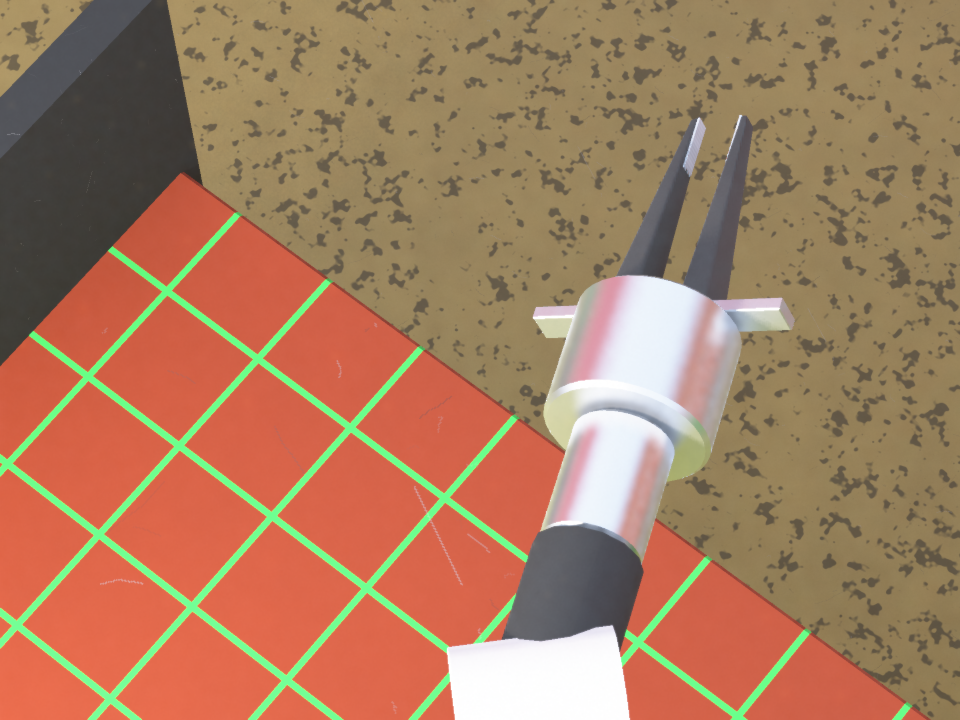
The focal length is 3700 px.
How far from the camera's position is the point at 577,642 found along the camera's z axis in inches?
54.06

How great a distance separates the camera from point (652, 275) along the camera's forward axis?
150.2 centimetres

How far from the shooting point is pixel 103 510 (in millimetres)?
1694

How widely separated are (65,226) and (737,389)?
34.82 inches

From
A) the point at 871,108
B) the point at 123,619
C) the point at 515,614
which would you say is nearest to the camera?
the point at 515,614

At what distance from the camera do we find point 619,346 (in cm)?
143.8

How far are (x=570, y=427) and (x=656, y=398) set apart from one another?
0.158 feet

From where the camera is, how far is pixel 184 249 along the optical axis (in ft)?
5.732

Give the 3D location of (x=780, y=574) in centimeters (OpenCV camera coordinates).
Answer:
(19.8, 14.1, 243.7)

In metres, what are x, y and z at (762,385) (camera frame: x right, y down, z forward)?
(0.190, 0.017, 2.492)

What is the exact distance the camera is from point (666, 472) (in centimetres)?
144.0

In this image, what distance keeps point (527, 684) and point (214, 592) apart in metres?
0.344

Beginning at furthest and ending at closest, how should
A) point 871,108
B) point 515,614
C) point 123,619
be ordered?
point 871,108
point 123,619
point 515,614

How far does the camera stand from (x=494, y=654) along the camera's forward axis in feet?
4.500

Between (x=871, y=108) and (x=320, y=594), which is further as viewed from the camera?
(x=871, y=108)

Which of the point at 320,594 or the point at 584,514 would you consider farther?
the point at 320,594

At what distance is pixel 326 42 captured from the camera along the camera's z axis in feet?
8.549

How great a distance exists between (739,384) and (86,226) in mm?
865

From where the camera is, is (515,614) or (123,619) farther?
(123,619)

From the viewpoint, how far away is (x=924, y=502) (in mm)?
2455

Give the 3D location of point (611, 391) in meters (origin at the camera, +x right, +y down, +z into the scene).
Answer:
(0.051, 0.012, 1.432)

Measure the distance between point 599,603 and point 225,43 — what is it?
1276 millimetres

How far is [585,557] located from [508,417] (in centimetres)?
31.5
